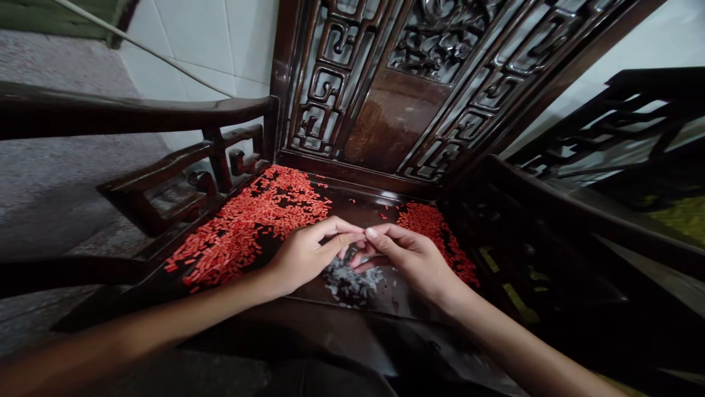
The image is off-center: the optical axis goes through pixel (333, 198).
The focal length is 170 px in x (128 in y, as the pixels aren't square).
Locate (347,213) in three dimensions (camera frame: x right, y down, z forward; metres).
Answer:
(0.035, 0.052, 0.435)

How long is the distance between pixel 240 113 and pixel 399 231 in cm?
33.3

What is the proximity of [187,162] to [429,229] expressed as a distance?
1.728 ft

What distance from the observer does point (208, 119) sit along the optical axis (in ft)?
0.776

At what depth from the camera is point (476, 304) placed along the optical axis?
0.547 feet

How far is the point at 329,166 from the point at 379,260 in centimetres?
37.9

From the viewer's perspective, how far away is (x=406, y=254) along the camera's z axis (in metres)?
0.196

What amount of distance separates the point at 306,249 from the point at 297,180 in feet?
1.105

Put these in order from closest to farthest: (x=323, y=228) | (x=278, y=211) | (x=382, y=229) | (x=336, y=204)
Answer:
(x=323, y=228) → (x=382, y=229) → (x=278, y=211) → (x=336, y=204)

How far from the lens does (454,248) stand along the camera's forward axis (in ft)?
1.353

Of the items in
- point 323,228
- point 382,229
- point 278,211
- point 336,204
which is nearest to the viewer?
point 323,228

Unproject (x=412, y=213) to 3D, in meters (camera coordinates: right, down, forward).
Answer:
(0.230, 0.058, 0.497)

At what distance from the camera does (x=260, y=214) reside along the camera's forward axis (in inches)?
14.21

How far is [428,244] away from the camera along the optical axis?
207 millimetres

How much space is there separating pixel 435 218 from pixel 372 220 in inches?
8.01

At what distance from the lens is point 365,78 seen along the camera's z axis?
368mm

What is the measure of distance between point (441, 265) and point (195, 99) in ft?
2.488

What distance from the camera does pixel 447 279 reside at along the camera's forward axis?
0.591 ft

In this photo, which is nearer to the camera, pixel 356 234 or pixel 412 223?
pixel 356 234

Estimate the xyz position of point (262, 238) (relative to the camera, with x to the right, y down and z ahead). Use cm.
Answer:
(-13.1, 10.0, 31.9)

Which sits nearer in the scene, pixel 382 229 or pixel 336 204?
pixel 382 229

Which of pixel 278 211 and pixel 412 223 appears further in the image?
pixel 412 223

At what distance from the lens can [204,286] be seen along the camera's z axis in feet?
0.769
